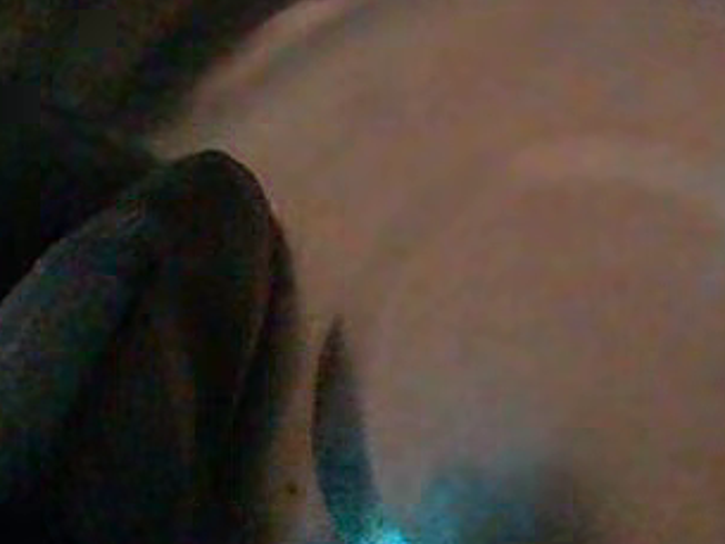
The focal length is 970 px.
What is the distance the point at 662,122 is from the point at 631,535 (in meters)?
0.05

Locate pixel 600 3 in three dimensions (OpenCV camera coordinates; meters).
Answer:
(0.030, -0.034, 0.117)

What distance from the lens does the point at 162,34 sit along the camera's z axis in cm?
10.7

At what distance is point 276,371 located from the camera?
0.342 ft

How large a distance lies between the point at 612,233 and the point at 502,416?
0.081ft

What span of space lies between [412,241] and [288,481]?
2.8 centimetres

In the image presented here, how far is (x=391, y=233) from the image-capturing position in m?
0.11

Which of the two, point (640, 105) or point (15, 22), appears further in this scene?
point (640, 105)

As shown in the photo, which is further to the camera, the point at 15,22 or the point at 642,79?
the point at 642,79

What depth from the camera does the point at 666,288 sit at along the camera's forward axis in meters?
0.10

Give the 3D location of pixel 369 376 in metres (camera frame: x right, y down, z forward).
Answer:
(0.001, 0.011, 0.103)

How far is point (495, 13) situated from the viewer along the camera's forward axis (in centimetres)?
11.8

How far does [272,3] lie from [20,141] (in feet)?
0.11

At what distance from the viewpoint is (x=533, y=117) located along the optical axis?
11.4 centimetres

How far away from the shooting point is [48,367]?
66mm

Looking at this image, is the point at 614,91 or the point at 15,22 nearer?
the point at 15,22

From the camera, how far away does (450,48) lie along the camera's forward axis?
0.12 meters

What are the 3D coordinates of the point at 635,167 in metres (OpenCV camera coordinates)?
(0.032, -0.012, 0.110)

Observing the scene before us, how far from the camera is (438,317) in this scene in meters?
0.10

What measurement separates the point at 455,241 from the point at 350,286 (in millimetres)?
13
